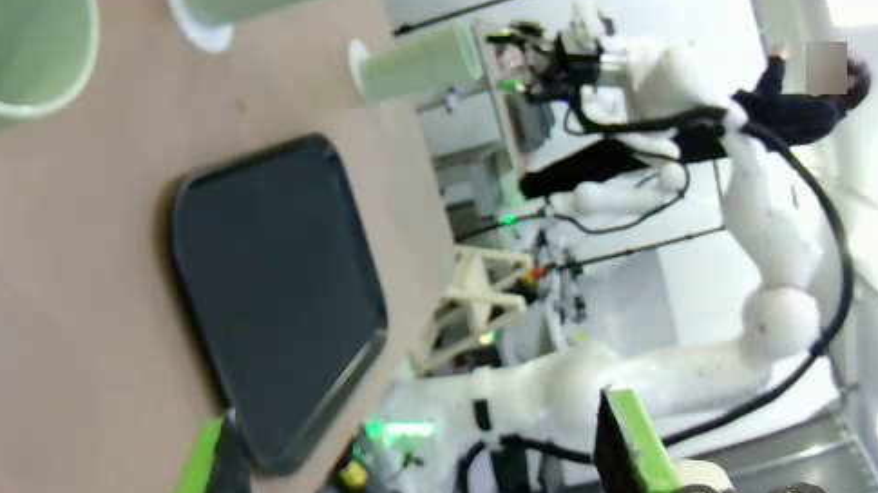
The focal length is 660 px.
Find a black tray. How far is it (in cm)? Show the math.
Location: (276, 270)
Opposite edges: (240, 159), (325, 431)
Span in the image = √((325 − 240)² + (431 − 159)²) = 285 px
Physical span ≈ 26.5 cm
Depth = focal length × physical span / span in the image = 660 × 26.5 / 285 = 61.4 cm
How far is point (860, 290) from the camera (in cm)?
316.5
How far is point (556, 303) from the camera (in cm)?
248.7
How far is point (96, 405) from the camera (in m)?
0.369
